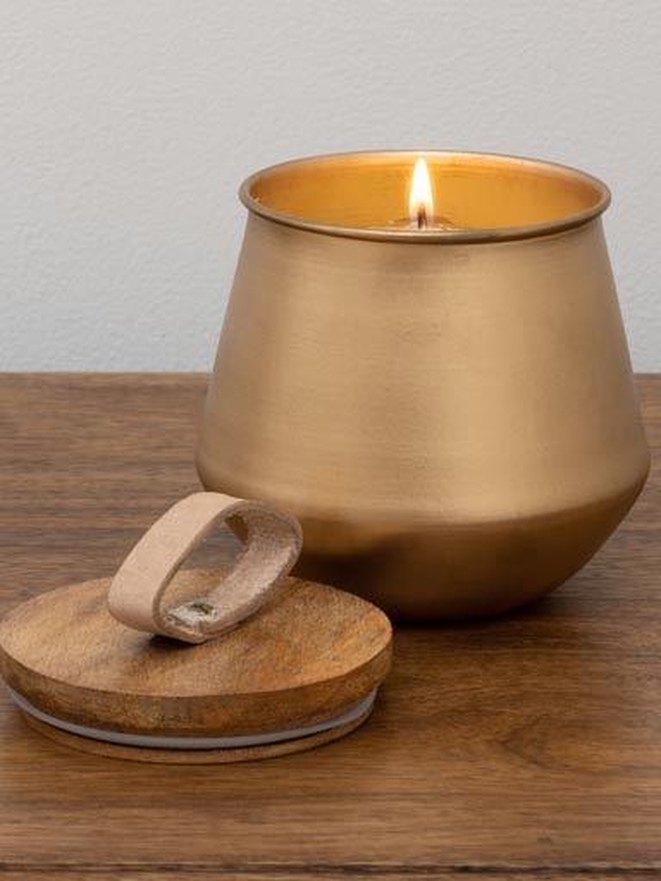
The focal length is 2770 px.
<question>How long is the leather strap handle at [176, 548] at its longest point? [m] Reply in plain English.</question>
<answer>I'd guess 0.054 m.</answer>
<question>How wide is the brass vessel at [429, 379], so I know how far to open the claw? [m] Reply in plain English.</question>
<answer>roughly 0.128 m</answer>
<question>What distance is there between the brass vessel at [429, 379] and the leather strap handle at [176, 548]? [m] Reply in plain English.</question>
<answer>Just about 0.084 m.</answer>
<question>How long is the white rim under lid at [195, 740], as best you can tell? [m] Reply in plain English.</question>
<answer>About 0.090 m, I think.</answer>
